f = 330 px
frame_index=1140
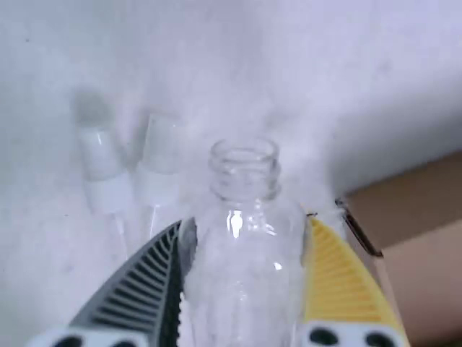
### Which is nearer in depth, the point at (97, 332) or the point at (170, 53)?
point at (97, 332)

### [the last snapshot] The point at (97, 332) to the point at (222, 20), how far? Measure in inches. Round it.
4

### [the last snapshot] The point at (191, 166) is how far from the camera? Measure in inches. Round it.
6

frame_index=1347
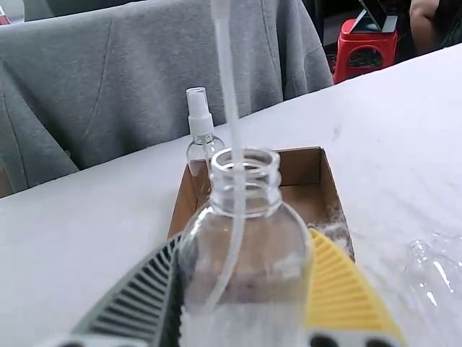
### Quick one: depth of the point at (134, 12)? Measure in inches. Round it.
17

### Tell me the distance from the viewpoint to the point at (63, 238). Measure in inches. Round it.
15

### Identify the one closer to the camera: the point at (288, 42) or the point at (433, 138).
point at (433, 138)

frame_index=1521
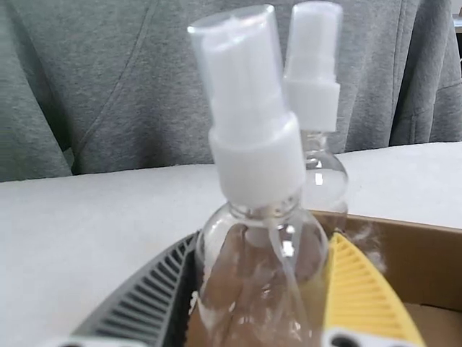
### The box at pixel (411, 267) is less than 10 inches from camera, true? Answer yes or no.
Yes

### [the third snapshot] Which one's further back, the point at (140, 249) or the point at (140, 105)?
point at (140, 105)

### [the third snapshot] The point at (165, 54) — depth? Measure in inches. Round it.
12

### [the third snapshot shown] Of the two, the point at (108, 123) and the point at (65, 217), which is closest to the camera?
point at (65, 217)

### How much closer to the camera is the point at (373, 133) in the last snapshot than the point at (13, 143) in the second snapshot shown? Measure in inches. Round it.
4

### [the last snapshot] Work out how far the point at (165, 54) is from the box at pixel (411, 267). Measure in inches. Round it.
10

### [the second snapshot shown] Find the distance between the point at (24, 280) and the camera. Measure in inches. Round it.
14

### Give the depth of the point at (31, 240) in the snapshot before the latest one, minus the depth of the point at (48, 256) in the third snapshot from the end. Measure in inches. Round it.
8

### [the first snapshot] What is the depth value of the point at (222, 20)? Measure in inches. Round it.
5

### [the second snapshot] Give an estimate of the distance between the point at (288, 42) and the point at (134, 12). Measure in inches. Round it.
10

